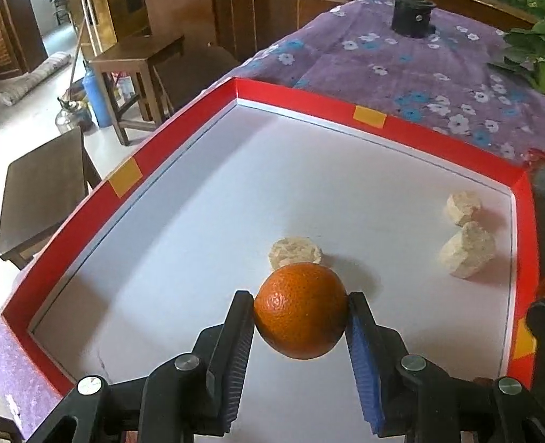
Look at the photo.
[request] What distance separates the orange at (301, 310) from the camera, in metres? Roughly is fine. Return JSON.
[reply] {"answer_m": 0.10}
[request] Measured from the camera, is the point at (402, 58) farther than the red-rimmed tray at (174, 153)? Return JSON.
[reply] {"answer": true}
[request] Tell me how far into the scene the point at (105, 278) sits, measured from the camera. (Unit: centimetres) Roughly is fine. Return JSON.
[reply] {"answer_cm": 18}
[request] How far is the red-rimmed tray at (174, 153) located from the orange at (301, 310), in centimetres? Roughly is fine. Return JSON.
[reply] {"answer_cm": 18}
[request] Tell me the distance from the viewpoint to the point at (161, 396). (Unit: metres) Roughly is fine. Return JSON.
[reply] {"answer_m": 0.07}
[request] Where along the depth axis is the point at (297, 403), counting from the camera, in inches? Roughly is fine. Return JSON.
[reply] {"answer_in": 5}
